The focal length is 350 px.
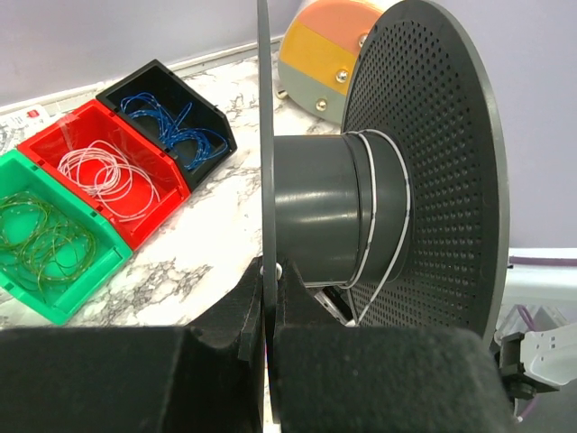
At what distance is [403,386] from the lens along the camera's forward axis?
0.098 feet

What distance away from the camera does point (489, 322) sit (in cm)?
11.1

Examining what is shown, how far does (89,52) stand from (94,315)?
15.31 inches

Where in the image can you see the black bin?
[212,162]

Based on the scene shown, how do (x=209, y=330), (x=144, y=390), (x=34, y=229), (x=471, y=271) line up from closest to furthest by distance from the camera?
(x=144, y=390), (x=209, y=330), (x=471, y=271), (x=34, y=229)

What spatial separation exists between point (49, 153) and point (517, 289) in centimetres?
58.5

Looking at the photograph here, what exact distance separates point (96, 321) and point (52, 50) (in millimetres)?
382

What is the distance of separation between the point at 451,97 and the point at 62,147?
1.675 ft

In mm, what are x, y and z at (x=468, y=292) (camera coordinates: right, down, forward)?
(61, 25, 121)

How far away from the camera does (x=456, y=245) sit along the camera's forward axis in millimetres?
128

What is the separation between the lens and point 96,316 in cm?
45.7

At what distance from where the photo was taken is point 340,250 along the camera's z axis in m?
0.158

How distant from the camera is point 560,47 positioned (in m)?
0.584

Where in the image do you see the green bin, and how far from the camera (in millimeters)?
(91,289), 436 millimeters

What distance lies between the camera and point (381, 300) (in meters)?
0.183

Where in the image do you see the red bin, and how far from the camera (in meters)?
(163,217), 0.507 meters

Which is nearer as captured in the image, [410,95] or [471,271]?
[471,271]

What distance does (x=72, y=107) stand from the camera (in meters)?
0.550

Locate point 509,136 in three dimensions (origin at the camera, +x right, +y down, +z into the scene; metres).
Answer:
(0.437, -0.169, 0.700)

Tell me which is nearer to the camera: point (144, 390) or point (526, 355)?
point (144, 390)
